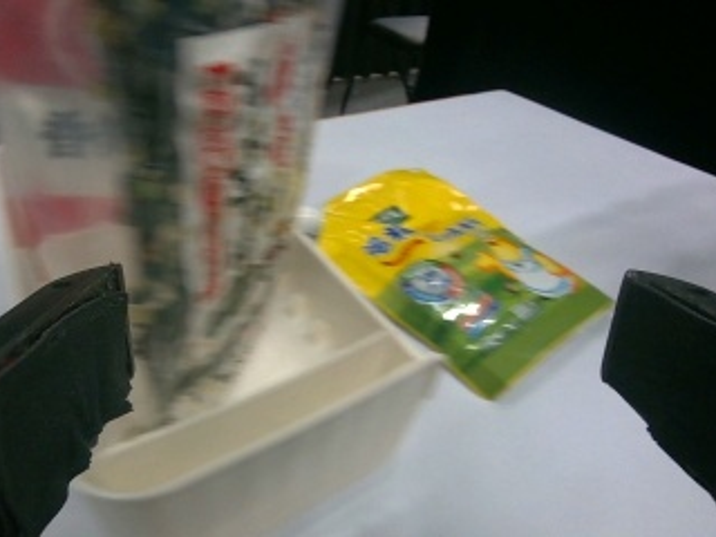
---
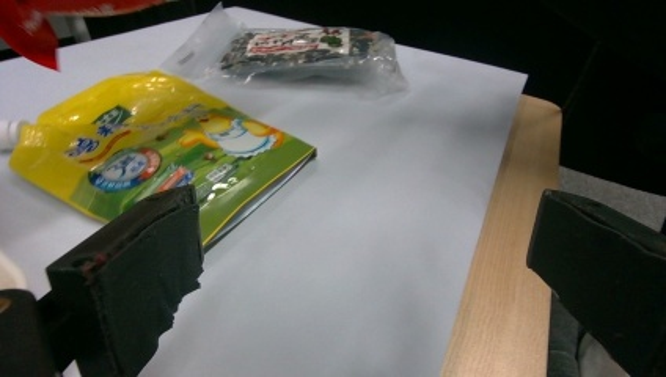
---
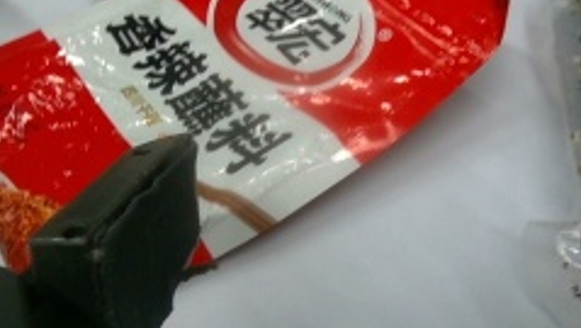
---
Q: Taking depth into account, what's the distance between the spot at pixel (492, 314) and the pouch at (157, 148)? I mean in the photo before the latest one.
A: 23.5 centimeters
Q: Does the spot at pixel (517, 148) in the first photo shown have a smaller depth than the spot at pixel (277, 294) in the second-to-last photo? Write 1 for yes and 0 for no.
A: 0
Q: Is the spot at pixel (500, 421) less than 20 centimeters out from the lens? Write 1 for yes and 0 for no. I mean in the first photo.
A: 0
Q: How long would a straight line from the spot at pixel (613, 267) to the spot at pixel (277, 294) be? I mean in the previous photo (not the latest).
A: 14.4 centimeters
